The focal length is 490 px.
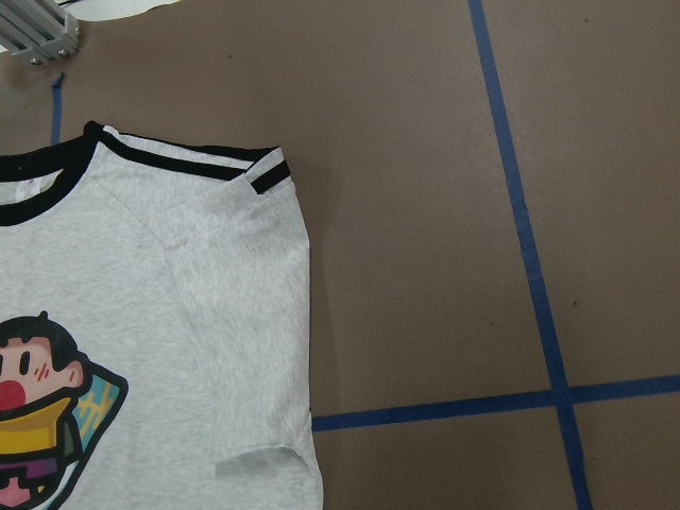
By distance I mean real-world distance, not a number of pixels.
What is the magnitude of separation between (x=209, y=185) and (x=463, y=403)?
0.860 ft

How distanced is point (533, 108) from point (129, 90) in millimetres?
360

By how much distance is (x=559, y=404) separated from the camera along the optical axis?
31.2 cm

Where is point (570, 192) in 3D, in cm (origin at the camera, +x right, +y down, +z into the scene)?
(16.0, -4.2, 34.3)

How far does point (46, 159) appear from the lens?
0.463 metres

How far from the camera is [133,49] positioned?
475 millimetres

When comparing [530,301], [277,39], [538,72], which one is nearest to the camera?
[530,301]

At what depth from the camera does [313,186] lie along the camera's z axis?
0.393 metres

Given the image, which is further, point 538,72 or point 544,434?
point 538,72

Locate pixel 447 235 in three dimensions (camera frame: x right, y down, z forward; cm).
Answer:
(7.7, -1.3, 35.7)

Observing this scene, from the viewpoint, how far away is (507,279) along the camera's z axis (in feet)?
1.113

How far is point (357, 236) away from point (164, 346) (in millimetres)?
176

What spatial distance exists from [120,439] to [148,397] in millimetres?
37

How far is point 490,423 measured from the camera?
0.319 meters

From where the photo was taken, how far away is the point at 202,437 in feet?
1.186

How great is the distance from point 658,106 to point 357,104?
0.218 metres

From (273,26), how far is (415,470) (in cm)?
38.4

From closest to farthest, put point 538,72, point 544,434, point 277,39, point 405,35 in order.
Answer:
1. point 544,434
2. point 538,72
3. point 405,35
4. point 277,39

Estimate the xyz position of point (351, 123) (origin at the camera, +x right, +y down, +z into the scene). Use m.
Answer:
(0.008, -0.105, 0.399)

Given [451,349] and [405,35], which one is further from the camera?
[405,35]

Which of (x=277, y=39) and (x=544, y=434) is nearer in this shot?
(x=544, y=434)

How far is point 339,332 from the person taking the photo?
14.08 inches

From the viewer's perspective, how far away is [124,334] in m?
0.399
